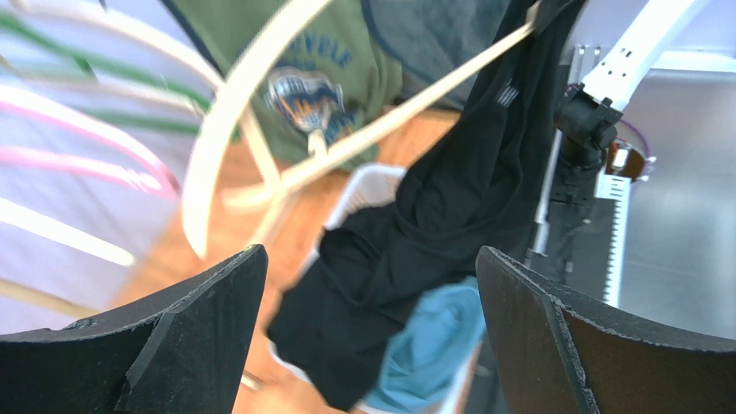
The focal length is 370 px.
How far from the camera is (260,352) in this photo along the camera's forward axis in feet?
2.051

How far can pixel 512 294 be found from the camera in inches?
4.31

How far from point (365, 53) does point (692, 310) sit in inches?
24.15

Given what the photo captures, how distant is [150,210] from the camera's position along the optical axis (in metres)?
0.795

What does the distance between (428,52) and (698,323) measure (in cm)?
60.2

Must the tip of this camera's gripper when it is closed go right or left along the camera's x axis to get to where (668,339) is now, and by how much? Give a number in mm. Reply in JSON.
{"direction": "right", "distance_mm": 52}

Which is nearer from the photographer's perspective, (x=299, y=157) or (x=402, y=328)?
(x=402, y=328)

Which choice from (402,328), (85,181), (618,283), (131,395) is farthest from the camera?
(85,181)

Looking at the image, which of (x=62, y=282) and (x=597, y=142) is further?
(x=62, y=282)

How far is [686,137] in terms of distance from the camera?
0.639 m

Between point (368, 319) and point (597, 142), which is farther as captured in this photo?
point (597, 142)

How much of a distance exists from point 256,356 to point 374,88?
20.22 inches

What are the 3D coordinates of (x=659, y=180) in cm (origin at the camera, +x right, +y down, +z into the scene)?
(47.3, -4.9, 60.9)

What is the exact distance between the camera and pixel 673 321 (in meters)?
0.502

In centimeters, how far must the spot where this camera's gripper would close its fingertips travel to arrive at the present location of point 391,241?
36.7

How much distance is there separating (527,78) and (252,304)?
32.5cm

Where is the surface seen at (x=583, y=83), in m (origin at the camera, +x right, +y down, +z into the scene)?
(0.313, -0.189, 0.551)

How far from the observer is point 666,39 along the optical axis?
1.595 ft

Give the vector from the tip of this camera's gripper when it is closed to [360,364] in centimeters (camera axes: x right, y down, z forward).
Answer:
(-1.5, 16.3, 29.2)

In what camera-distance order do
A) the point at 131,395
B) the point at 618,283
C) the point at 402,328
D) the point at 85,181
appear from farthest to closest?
the point at 85,181 → the point at 618,283 → the point at 402,328 → the point at 131,395

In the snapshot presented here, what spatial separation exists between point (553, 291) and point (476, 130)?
0.320m

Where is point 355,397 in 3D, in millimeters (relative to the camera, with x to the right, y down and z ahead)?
(-20, 216, 430)

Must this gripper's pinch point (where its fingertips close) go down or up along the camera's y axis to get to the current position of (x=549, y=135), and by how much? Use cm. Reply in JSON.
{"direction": "up", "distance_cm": 10.1}

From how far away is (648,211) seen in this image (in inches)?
23.14

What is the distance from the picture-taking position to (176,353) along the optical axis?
0.081 meters

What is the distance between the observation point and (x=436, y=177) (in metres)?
0.452

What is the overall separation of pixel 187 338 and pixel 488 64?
35.0 centimetres
